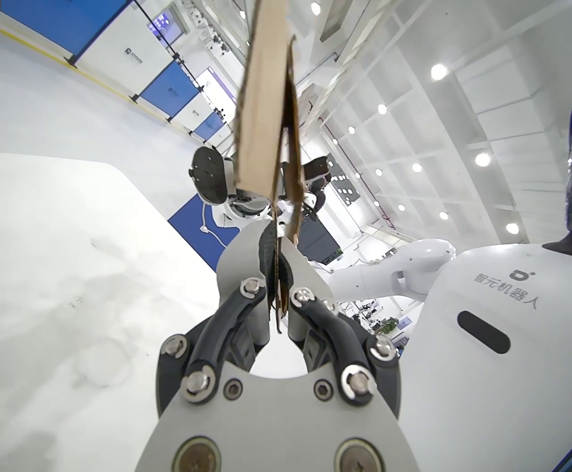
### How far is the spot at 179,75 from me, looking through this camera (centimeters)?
371.1 cm

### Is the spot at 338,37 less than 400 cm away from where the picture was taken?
No

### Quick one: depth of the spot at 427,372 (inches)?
10.7 in

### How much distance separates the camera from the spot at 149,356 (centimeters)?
35.8 cm

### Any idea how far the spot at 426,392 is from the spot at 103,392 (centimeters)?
42.6 cm

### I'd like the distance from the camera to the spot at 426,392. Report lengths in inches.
10.2 in

